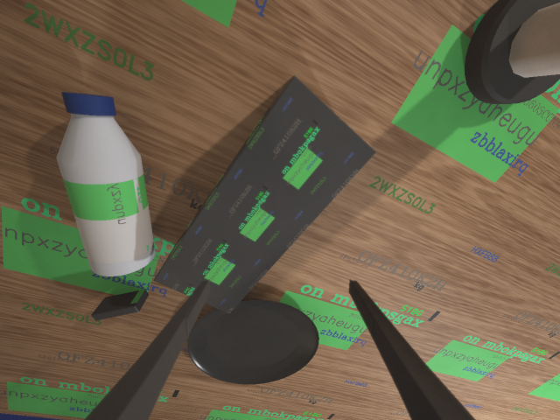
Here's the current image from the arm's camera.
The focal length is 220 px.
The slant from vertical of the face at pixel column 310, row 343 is 64 deg.
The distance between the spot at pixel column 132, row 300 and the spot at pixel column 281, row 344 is 22.3 centimeters.
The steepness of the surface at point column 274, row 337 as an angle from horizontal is 0 deg.
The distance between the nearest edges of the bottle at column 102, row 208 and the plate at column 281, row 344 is 10.7 centimeters.
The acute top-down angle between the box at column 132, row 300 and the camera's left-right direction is 11 deg.
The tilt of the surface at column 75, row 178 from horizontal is 10 deg.
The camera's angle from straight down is 26 deg.
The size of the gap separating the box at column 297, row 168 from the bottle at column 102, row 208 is 1.2 centimeters.
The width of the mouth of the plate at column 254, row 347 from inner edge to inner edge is 19.0 centimeters.
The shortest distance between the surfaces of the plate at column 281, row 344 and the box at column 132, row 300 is 7.0 centimeters.
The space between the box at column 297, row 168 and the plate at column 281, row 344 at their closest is 2.9 centimeters.
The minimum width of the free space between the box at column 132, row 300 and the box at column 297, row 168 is 8.0 centimeters.
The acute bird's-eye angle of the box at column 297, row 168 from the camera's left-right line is 52 deg.
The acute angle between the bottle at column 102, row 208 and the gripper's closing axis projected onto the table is 83 deg.
